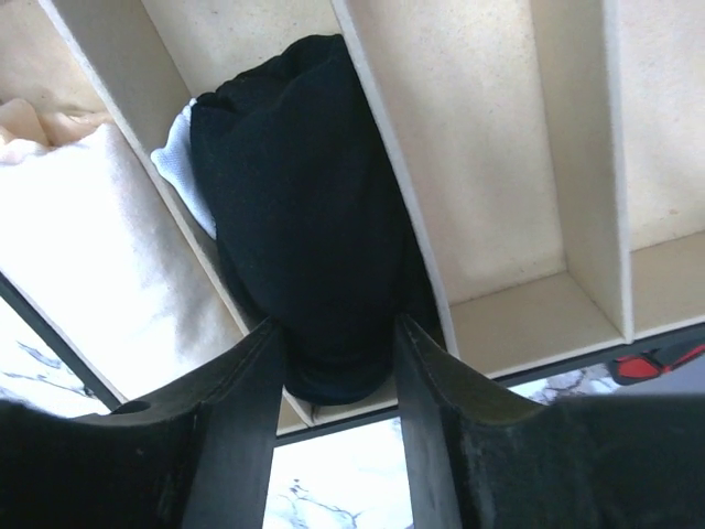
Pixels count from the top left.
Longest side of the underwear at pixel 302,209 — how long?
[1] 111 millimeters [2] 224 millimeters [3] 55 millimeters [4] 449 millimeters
1
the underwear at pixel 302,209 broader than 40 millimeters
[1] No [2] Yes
2
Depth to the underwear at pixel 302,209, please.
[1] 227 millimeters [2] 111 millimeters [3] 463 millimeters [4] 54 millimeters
2
